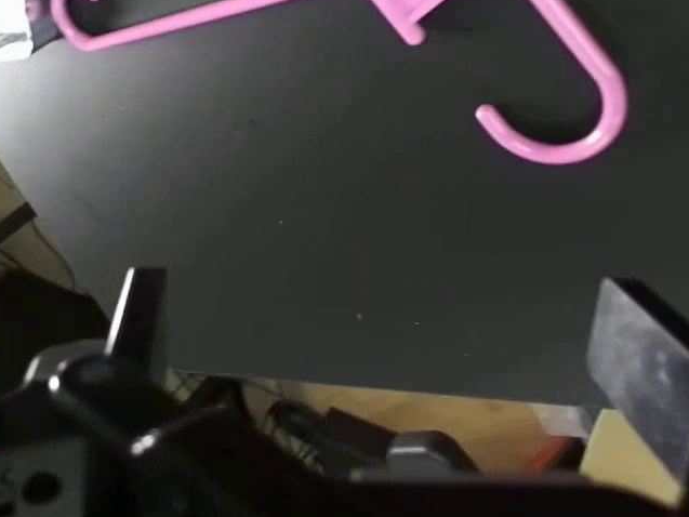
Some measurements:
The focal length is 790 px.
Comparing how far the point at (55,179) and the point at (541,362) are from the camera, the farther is the point at (55,179).
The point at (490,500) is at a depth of 9.8cm.
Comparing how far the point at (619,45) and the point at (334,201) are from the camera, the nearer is the point at (619,45).
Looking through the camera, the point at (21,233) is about 234.0cm away.
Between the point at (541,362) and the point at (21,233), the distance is 223.8cm.
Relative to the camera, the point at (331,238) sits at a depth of 40.4cm.
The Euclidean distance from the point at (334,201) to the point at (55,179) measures 22.4cm.
